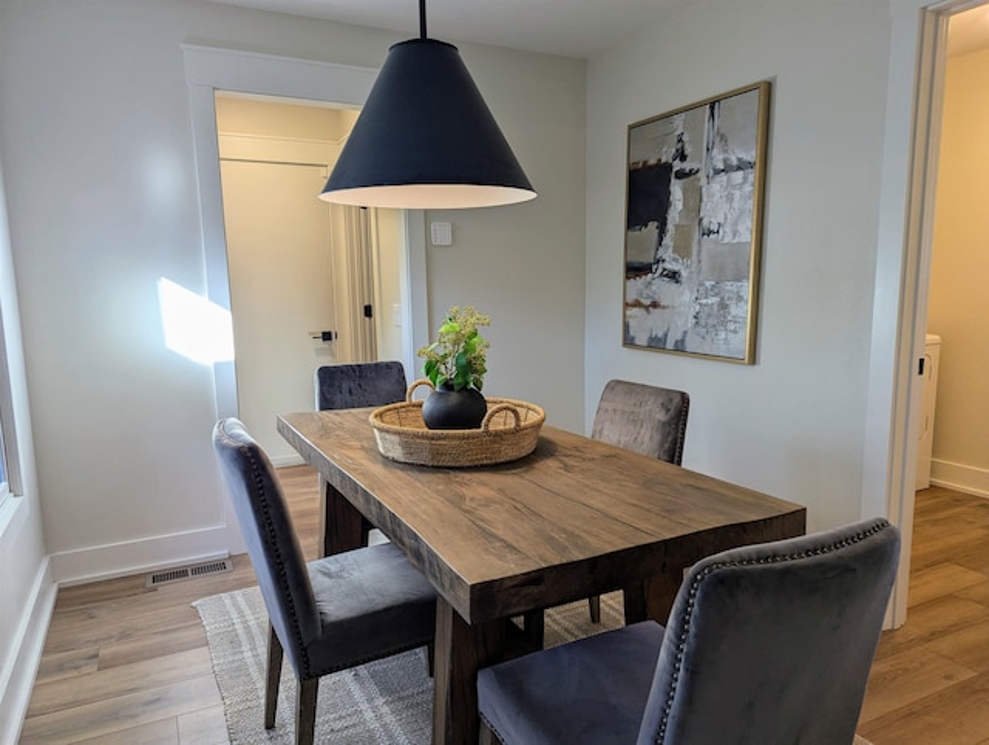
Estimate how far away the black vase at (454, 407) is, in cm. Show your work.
Opposite edges: (422, 407), (487, 407)
True span ≈ 18.0 cm
Apparent span = 487 - 422 = 65 px
Focal length ≈ 660 px
Depth = focal length × true span / apparent span = 660 × 18.0 / 65 = 182.8 cm
